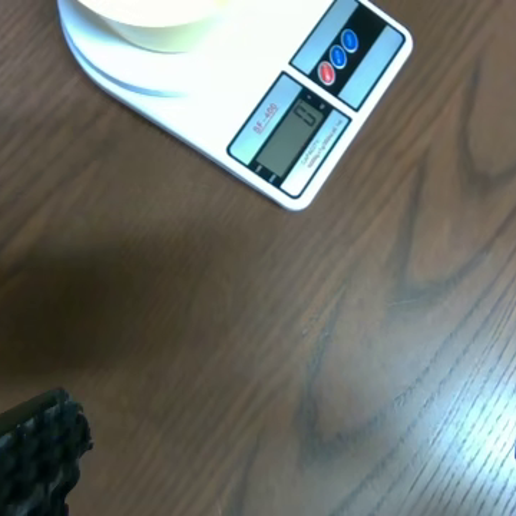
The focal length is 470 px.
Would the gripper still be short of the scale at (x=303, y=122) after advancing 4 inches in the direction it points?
Yes
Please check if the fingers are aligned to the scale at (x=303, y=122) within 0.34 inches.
No
